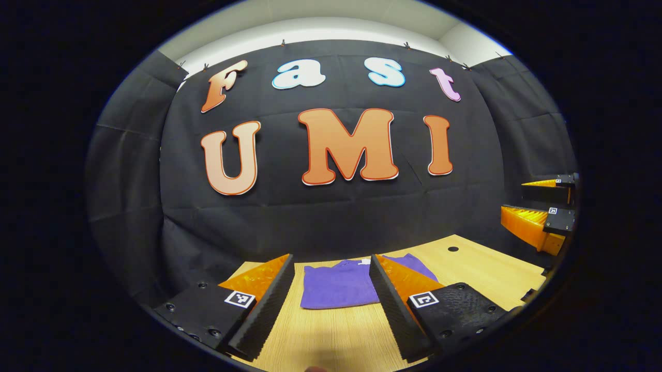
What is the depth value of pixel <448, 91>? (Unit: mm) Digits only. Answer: 578
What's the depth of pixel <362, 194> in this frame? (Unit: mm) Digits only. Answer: 655
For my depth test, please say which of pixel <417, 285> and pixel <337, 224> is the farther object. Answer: pixel <337, 224>
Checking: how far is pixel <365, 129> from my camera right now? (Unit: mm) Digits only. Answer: 599
